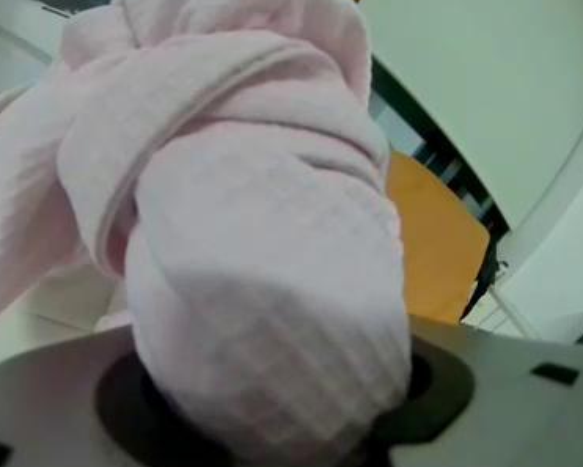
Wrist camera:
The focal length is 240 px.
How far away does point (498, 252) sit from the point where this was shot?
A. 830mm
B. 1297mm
B. 1297mm
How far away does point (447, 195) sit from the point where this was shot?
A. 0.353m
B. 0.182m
A. 0.353m
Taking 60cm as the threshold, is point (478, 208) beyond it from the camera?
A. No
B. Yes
B. Yes
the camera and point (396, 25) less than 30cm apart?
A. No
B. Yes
A. No
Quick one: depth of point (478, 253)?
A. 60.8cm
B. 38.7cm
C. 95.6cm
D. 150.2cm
B. 38.7cm
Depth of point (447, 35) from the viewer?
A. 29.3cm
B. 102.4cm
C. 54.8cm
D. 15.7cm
C. 54.8cm
